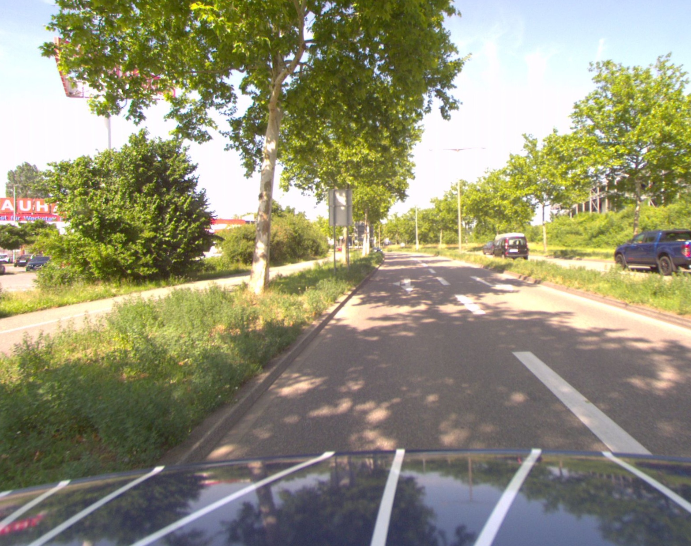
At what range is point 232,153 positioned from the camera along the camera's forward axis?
520 inches

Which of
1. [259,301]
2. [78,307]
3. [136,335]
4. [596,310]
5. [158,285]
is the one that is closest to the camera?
[136,335]

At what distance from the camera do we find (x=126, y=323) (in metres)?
6.55

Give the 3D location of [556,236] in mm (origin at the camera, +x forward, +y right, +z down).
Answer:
(68730, 39101, -6678)

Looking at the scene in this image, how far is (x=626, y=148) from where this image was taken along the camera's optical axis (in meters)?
21.4

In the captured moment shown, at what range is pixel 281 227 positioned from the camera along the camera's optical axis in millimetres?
39132

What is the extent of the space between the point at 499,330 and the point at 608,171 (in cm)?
2560

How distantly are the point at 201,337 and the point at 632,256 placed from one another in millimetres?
17847

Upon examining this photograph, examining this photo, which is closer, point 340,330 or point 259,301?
point 340,330

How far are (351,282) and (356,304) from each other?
151 inches

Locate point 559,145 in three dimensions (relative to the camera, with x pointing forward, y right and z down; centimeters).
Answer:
(2419, 1415, -834)

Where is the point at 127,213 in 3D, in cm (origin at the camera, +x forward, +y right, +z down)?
(1731, -847, -242)

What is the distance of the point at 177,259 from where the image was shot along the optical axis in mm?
18697

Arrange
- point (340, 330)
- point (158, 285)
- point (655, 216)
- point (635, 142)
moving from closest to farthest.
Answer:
point (340, 330) → point (158, 285) → point (635, 142) → point (655, 216)

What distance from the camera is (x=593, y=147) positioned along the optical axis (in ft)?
72.6

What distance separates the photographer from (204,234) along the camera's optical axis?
19.7m

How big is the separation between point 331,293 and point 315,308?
6.85 ft

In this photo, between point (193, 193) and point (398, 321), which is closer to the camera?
point (398, 321)

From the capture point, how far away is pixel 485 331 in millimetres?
7082

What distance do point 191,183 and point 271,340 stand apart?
672 inches

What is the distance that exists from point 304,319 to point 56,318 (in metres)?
6.88

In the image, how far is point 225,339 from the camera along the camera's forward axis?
614 centimetres

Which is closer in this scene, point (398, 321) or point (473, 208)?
point (398, 321)
